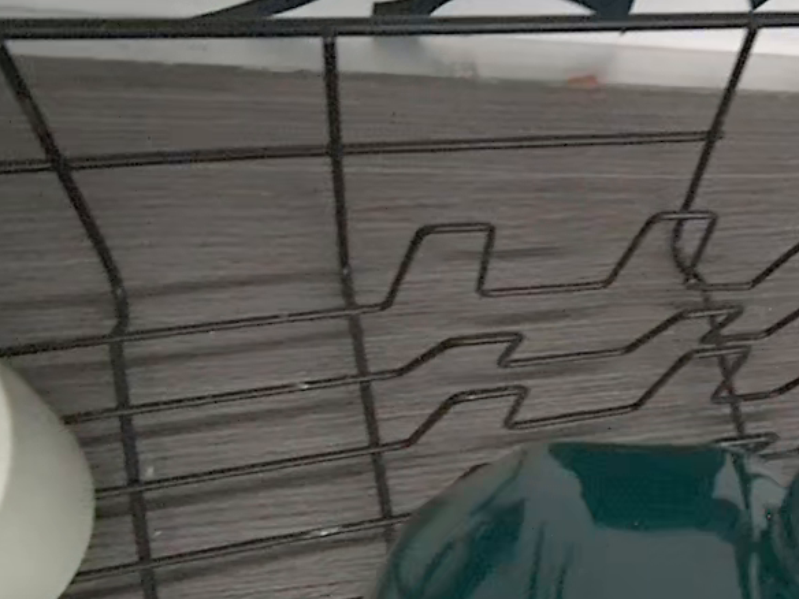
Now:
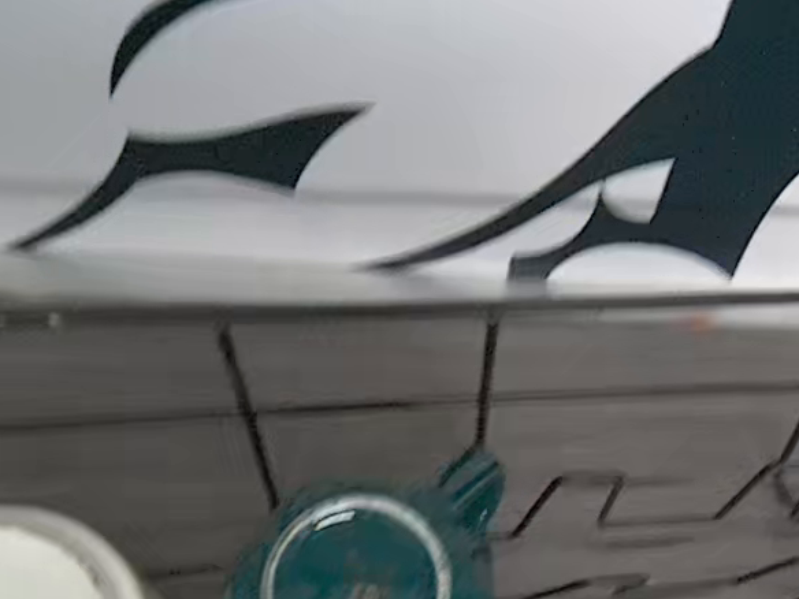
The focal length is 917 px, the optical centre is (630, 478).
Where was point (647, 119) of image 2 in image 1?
out of view
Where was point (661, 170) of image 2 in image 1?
out of view
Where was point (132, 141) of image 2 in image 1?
out of view
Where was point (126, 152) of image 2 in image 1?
out of view
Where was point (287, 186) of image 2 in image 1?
out of view
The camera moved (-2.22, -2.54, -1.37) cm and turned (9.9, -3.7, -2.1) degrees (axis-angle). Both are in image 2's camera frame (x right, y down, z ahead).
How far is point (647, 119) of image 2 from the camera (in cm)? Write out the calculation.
Match in image 1: out of view, so can't triangulate
Estimated depth ≈ 39.4 cm
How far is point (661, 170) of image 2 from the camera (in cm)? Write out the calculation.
Match in image 1: out of view, so can't triangulate
Estimated depth ≈ 42.2 cm
